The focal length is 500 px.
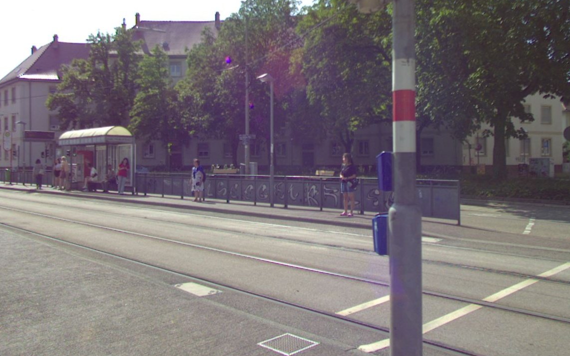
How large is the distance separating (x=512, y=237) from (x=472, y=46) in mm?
9903

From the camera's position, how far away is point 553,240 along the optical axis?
956 cm

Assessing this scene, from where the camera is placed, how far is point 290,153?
54.0 m

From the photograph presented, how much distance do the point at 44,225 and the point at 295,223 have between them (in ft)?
21.0

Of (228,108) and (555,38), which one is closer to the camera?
(555,38)

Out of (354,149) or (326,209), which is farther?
(354,149)

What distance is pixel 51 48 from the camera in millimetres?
57412

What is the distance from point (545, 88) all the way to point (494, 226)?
32.6 feet

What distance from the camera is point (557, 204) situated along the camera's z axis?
17.5 meters

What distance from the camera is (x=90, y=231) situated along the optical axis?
11.2 meters

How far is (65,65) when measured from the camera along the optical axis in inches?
2205

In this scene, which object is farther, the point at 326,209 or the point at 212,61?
the point at 212,61

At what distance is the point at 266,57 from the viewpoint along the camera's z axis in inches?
1350

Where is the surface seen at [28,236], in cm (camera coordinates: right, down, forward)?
(-537, 119, 1039)

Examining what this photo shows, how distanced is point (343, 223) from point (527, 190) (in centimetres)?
1078

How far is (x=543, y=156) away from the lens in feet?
157

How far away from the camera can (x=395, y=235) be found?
401 inches

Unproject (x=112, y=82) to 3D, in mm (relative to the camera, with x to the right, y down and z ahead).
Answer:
(-18523, -9950, 52446)

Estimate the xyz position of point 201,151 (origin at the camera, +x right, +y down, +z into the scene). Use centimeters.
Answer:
(-952, -291, 5623)

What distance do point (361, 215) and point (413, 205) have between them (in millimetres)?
1656

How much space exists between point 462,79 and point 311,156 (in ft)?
104

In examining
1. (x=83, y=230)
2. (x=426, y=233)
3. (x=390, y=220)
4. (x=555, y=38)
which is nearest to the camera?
(x=426, y=233)

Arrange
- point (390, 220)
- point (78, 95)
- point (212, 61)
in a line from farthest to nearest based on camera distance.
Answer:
point (78, 95) → point (212, 61) → point (390, 220)
